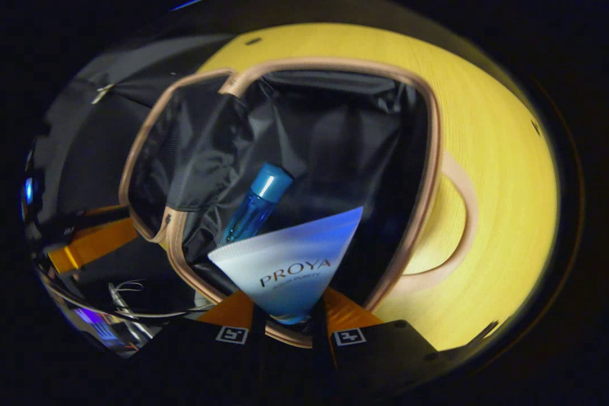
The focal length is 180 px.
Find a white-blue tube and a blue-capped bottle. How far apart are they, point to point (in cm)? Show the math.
White-blue tube: pixel (279, 264), depth ≈ 7.7 cm
Blue-capped bottle: pixel (272, 182), depth ≈ 18.4 cm
Difference in the image plane ≈ 6.0 cm
Depth difference = 18.4 − 7.7 = 10.7 cm
Straight-line distance = √(difference in the image plane² + depth difference²) = √(6.0² + 10.7²) = 12.3 cm
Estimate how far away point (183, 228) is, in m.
0.187
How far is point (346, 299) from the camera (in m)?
0.108
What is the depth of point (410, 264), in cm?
14.8
